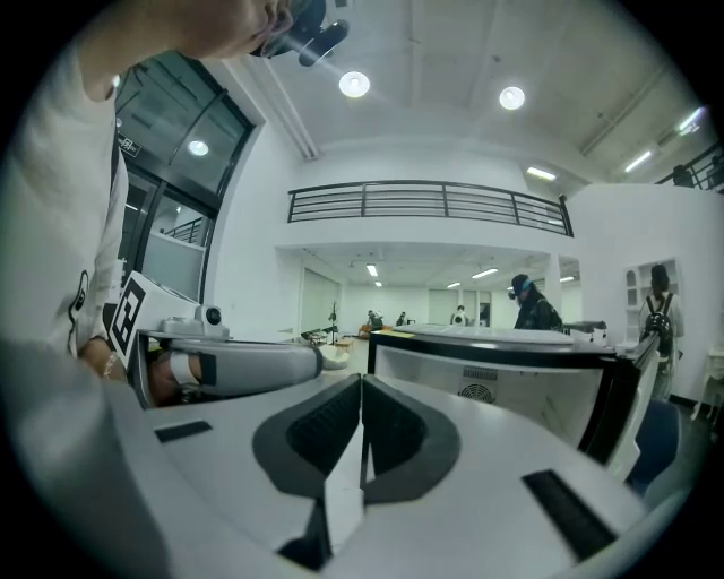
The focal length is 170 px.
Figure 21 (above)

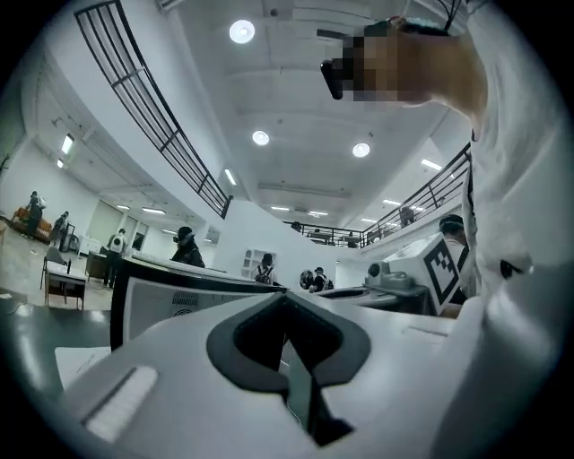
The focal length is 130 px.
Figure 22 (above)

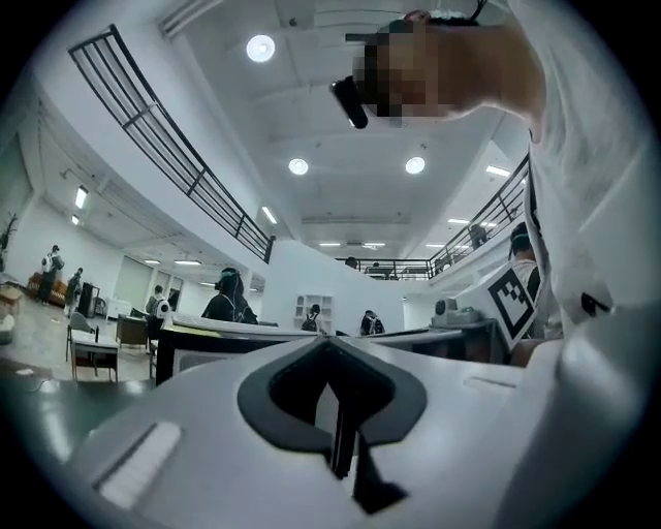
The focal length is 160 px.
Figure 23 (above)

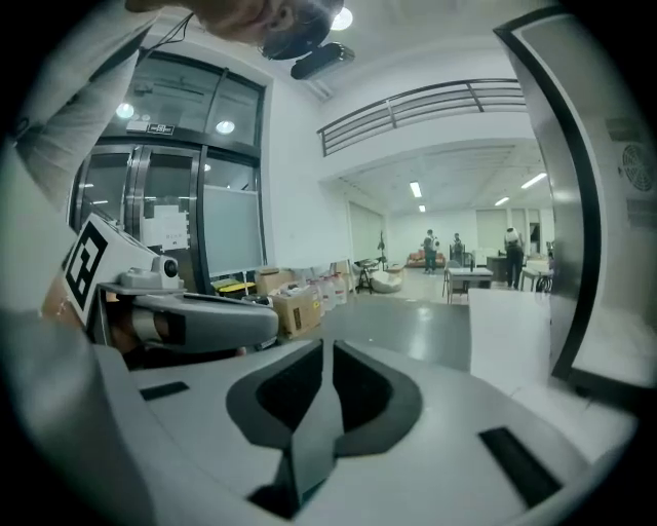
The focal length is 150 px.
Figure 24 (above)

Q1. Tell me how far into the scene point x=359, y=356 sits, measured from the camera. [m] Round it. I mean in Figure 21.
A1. 5.2 meters

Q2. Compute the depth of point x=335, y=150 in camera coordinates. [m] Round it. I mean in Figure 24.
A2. 2.9 meters

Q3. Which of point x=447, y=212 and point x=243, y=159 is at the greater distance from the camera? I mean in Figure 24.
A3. point x=447, y=212

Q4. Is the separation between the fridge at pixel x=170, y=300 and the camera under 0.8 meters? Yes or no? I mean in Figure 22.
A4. yes

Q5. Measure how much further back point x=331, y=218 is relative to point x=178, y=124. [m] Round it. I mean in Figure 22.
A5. 6.9 meters

